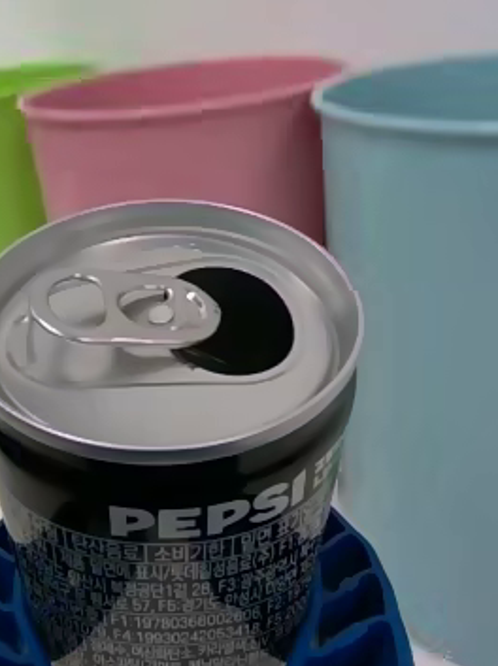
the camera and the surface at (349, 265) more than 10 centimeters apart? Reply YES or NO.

YES

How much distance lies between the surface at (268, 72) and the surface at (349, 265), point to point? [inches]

7.4 inches

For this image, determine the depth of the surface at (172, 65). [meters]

0.428 meters

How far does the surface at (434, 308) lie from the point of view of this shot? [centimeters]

25.7 centimeters

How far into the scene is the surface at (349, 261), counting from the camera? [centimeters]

27.9 centimeters

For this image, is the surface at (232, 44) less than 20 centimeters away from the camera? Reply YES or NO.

NO

